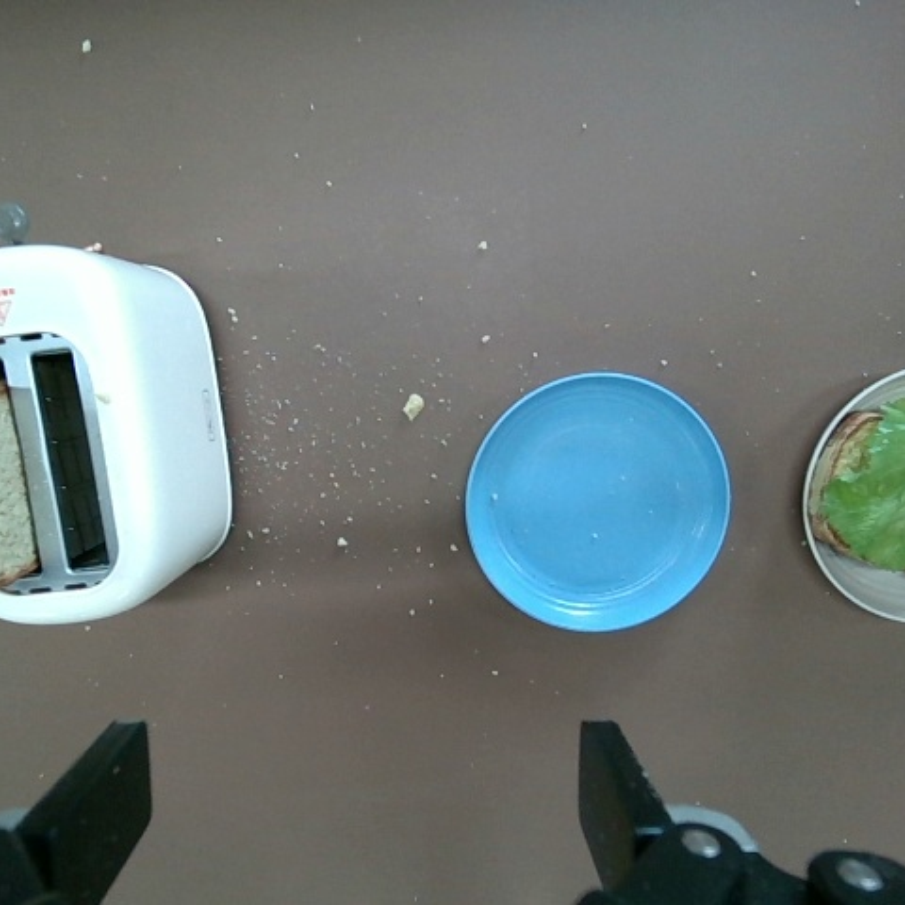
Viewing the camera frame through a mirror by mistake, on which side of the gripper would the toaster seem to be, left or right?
Right

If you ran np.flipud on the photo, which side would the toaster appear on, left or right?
Left

